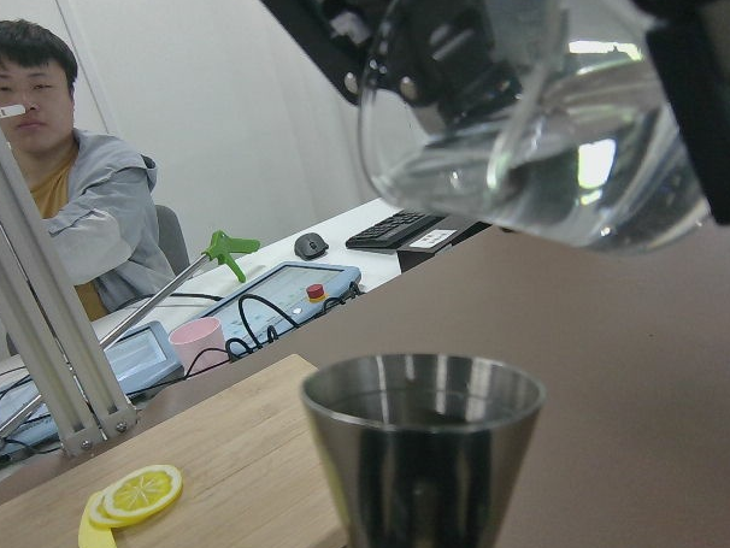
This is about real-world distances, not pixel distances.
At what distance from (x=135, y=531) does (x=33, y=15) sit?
2244 mm

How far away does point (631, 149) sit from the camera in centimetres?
10.7

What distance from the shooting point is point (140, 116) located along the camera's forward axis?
7.587ft

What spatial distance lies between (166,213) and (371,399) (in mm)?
1584

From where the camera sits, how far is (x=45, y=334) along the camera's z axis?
49.6 cm

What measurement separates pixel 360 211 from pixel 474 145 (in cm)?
138.2

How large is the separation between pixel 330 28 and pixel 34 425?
2.640 ft

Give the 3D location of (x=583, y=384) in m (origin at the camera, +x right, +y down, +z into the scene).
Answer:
(0.180, 0.092, 0.461)

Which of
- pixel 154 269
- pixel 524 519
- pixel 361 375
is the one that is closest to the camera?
pixel 361 375

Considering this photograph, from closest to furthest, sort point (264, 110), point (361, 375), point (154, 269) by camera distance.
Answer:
1. point (361, 375)
2. point (154, 269)
3. point (264, 110)

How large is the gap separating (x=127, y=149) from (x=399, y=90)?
1.359 metres

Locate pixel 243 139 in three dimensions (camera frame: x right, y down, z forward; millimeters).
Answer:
(-557, -621, 2588)

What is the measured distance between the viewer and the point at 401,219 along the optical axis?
1250 mm

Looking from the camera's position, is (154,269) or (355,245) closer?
(355,245)

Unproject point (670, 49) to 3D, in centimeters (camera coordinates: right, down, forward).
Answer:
(4.9, -3.6, 9.0)

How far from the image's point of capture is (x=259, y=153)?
2643 mm

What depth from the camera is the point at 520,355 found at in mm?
520

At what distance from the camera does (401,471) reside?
0.093m

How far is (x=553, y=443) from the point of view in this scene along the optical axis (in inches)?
16.02

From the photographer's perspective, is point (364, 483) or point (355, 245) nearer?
point (364, 483)

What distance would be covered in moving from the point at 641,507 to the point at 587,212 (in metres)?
0.292

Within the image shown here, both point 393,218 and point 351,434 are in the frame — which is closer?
point 351,434

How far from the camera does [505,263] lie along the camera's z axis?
718 mm
